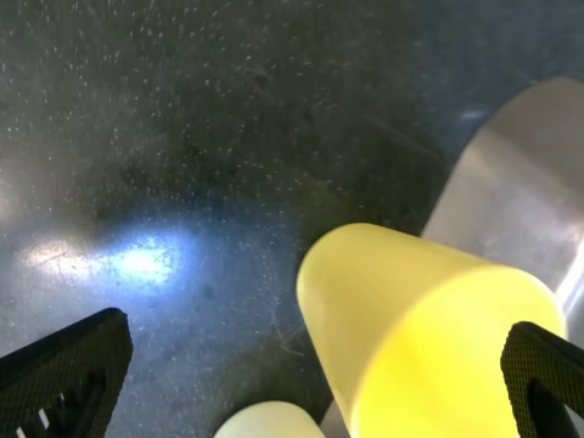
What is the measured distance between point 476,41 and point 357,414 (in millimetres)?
164

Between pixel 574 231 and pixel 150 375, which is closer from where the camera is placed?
pixel 150 375

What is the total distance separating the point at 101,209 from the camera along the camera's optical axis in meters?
0.145

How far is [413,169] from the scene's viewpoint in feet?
0.601

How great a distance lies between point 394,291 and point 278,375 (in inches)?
4.12

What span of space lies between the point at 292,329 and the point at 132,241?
3.26 inches

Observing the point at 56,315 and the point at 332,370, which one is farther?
the point at 56,315

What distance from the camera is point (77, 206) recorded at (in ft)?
0.465

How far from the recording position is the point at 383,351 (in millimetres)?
96

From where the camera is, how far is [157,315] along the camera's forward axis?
0.163 m

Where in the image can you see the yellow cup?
[438, 329]

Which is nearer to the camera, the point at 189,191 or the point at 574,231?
the point at 189,191

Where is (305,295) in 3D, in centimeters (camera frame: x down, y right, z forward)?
(3.1, 0.6, 16.1)

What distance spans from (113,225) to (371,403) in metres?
0.109

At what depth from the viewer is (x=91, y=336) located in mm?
83

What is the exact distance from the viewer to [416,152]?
0.181 metres

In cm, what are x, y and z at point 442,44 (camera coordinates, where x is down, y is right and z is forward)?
(-7.6, 6.5, 17.0)

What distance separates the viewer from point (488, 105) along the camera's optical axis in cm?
18.6
